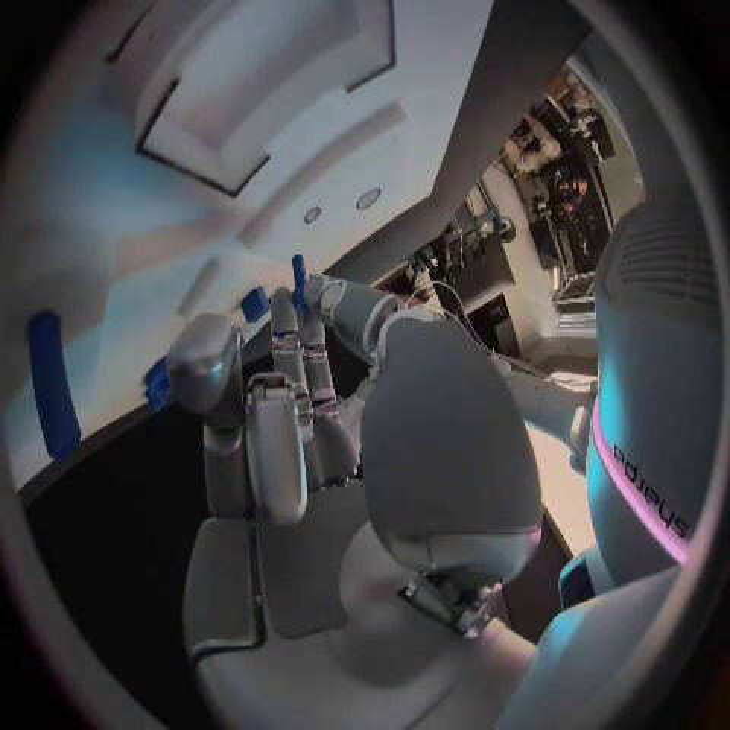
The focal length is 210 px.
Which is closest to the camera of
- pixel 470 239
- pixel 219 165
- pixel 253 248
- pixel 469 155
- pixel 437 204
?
pixel 219 165

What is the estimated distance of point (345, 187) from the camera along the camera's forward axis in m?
0.114

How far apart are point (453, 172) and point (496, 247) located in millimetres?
1427

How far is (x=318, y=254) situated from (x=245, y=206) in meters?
0.113

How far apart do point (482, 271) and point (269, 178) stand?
1.624 meters

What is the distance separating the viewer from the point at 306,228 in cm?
13.2

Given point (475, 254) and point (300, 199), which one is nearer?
point (300, 199)

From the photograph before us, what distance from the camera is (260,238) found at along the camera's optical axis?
0.359 feet

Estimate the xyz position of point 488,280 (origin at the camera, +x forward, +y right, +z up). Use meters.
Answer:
(1.304, 0.955, 0.492)

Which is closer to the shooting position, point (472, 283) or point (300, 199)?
point (300, 199)

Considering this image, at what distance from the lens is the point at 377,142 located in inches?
3.56

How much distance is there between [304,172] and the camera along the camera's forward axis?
8.3 cm

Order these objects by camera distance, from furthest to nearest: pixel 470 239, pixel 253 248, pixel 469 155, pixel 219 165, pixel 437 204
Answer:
pixel 470 239 → pixel 437 204 → pixel 469 155 → pixel 253 248 → pixel 219 165

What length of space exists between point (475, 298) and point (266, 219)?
162.3 cm

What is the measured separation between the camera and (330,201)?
0.119 meters

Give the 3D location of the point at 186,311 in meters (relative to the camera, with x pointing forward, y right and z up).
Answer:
(0.113, -0.124, 0.030)

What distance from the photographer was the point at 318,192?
0.337ft

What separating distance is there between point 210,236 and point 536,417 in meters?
0.554

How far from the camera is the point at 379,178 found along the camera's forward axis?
0.127 metres

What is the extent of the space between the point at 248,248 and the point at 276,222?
0.074ft

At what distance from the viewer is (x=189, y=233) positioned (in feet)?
0.221

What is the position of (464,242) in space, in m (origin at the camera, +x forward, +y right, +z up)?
(1.296, 0.765, 0.710)

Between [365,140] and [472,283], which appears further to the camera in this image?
[472,283]
